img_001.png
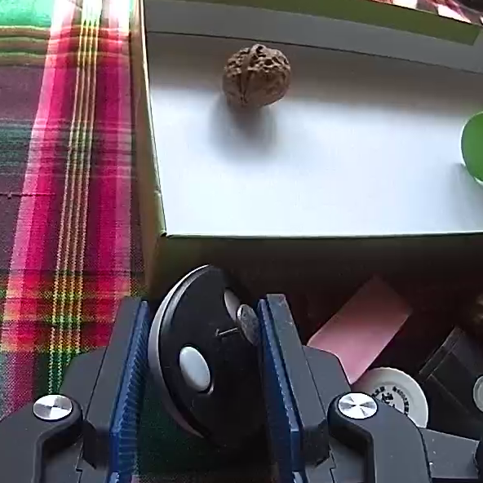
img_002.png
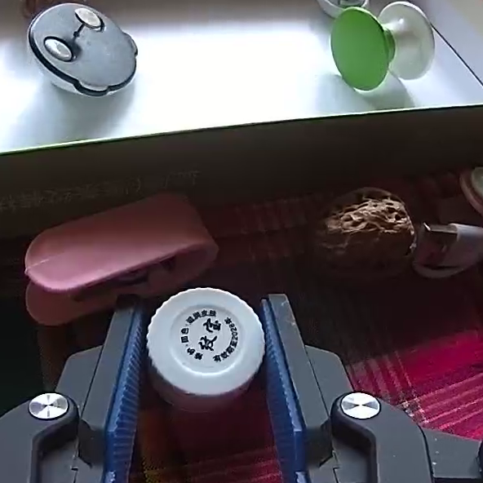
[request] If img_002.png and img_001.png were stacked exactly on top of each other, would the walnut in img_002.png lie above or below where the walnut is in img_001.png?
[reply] below
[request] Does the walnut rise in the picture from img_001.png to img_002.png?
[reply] no
